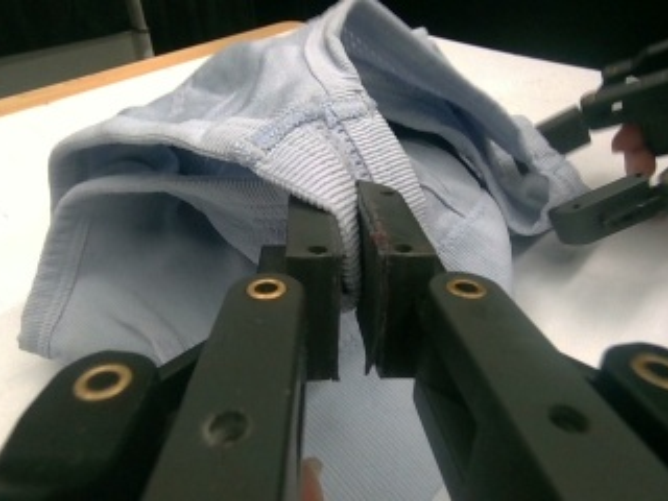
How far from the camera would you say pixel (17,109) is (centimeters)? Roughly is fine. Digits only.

40

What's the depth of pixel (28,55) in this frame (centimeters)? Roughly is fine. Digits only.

136

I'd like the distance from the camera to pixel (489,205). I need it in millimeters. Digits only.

189

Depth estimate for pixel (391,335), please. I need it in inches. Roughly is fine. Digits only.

4

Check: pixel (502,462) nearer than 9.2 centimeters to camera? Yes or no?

yes

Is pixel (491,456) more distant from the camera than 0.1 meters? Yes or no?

no

